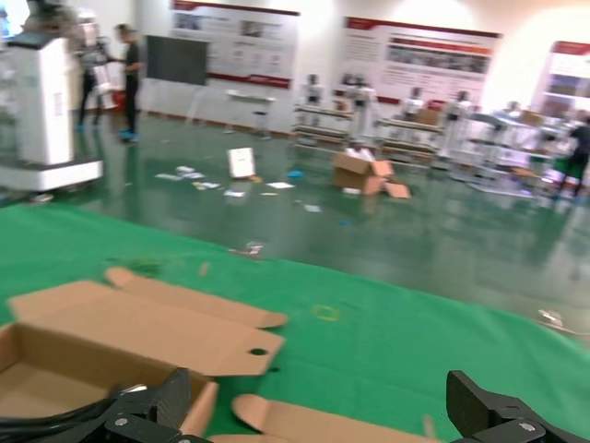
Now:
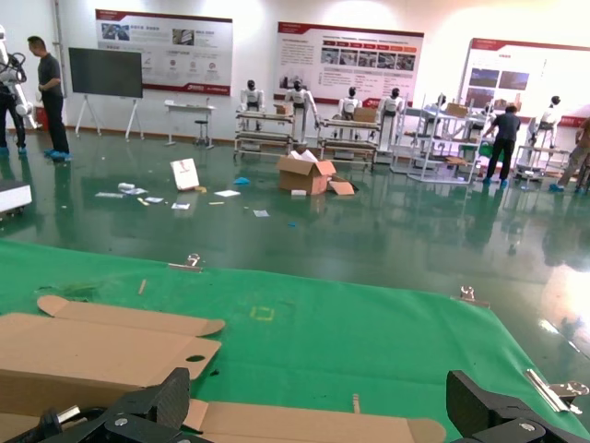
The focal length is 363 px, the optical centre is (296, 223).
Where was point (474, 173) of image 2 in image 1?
[540, 187]
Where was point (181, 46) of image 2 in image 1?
[247, 38]
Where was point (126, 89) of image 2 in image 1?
[192, 76]
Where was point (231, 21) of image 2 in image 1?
[299, 15]
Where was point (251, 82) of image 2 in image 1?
[312, 76]
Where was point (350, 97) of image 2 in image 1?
[413, 97]
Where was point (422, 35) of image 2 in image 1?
[499, 36]
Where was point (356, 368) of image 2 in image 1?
[427, 386]
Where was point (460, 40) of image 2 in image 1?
[541, 42]
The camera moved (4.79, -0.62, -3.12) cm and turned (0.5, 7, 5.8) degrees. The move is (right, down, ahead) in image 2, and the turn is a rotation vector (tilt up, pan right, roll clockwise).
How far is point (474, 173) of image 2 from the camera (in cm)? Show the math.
In image 1: (540, 187)
Lens distortion: small
Without the rotation = (540, 187) rotated by (-0.5, -7, -5.8) degrees = (476, 172)
Shift in x = 476 - 474 = 2 px, too small to triangulate
Estimated depth ≈ 504.0 cm
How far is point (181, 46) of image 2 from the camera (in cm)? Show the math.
In image 1: (247, 38)
Lens distortion: small
Without the rotation = (247, 38) rotated by (-0.5, -7, -5.8) degrees = (182, 45)
Shift in x = 182 - 181 = 1 px, too small to triangulate
Estimated depth ≈ 530.9 cm
